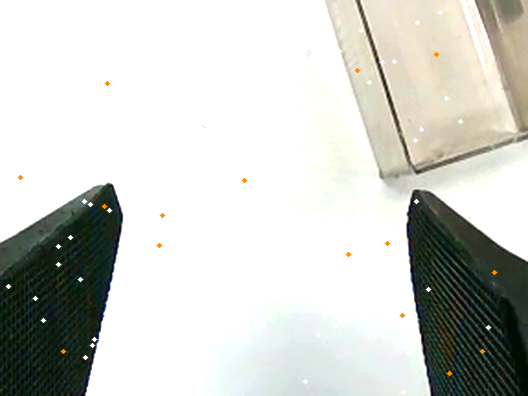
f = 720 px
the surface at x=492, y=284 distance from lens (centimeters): 10
